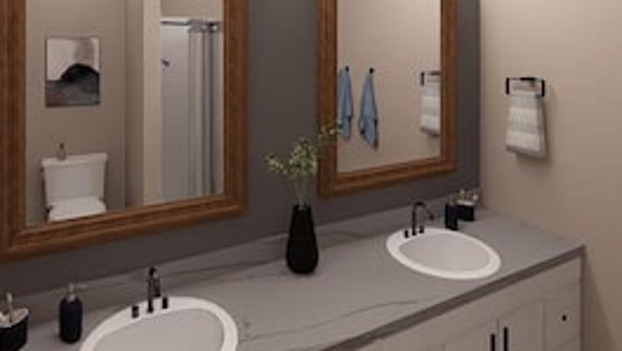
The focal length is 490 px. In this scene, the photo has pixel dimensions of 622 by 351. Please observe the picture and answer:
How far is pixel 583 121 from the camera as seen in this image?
2.27m

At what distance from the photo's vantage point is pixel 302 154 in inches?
77.1

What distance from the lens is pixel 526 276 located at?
2.12 metres

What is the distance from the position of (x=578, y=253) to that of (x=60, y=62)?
7.37 feet

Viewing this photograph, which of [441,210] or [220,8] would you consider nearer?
[220,8]

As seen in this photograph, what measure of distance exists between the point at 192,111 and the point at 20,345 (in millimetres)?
885

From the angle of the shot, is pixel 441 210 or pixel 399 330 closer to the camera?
pixel 399 330

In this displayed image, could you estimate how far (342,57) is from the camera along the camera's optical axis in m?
2.11

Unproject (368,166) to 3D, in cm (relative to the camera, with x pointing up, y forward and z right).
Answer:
(7, 229, 24)

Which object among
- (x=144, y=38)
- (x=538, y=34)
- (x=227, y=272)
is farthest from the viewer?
(x=538, y=34)

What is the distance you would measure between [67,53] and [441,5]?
175 cm

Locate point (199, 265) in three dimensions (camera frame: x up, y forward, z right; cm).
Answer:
(-31, 185, -43)

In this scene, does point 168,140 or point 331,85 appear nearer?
point 168,140

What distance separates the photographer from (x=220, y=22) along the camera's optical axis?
1762 mm

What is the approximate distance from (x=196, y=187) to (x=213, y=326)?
1.58ft

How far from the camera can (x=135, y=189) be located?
1698mm

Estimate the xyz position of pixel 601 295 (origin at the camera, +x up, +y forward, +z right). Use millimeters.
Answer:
(-483, 2337, 1230)

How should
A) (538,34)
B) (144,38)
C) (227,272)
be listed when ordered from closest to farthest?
1. (144,38)
2. (227,272)
3. (538,34)

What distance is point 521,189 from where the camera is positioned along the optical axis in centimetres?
256

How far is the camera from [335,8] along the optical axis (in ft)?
6.68

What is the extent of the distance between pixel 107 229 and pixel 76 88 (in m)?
0.48

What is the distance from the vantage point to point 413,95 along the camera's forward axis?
240 centimetres

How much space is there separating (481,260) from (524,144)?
1.98 feet
